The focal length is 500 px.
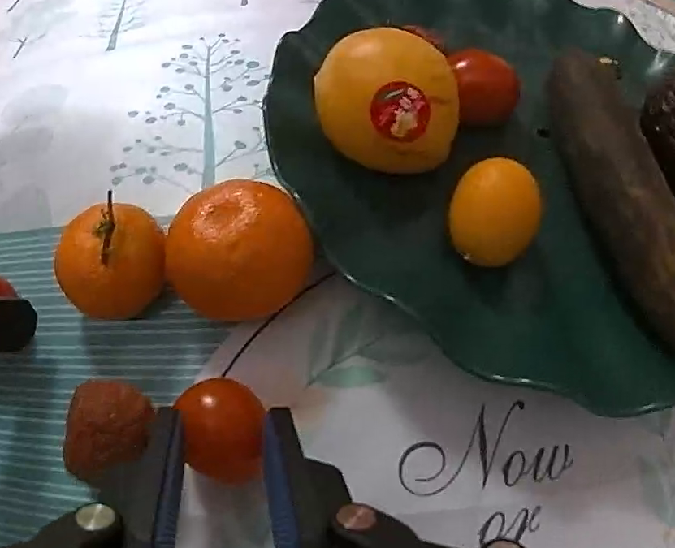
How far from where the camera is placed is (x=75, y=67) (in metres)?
0.244

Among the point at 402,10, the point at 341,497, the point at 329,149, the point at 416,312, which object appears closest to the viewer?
the point at 341,497

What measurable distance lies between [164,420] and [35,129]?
19.4cm

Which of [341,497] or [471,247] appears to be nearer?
[341,497]

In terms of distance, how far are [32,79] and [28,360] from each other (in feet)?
0.623

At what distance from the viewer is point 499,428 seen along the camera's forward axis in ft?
0.481

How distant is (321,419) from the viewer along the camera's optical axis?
0.147 metres

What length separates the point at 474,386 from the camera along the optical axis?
0.504 ft

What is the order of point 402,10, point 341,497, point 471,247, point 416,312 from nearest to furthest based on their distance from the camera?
point 341,497 → point 416,312 → point 471,247 → point 402,10

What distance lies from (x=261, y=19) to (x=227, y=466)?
0.795 feet

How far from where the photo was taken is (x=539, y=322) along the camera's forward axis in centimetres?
15.3

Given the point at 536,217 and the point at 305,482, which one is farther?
the point at 536,217

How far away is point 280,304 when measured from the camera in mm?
149

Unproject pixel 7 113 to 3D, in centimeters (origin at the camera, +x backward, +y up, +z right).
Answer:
(-22.6, 9.6, -18.2)

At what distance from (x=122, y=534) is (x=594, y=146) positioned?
7.26 inches

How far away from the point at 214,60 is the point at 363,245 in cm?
15.0

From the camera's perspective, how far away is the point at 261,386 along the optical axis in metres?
0.152

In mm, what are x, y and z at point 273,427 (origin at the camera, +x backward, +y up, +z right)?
(-112, -36, -14)

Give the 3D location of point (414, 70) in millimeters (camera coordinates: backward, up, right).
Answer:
(-154, 66, 28)

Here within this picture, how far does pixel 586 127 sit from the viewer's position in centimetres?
16.6

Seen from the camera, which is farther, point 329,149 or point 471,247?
point 329,149

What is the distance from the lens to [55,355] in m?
0.154

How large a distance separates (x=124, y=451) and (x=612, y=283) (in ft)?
0.564
